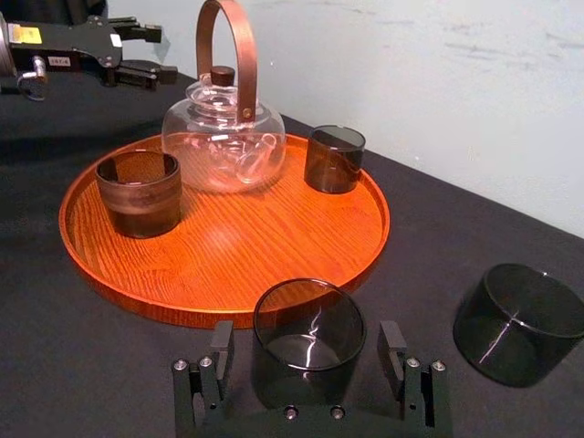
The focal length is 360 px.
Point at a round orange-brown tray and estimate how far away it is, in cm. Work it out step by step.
Position in the image: (229, 247)
Opposite edges: (70, 255), (387, 205)
Apparent size = sqrt((387 - 70)**2 + (255 - 205)**2) = 321 px
Actual size ~ 30.0 cm
Depth = focal length * actual size / apparent size = 360 * 30.0 / 321 = 33.6 cm
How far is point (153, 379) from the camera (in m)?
0.23
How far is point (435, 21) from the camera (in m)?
0.42
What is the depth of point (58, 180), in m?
0.40
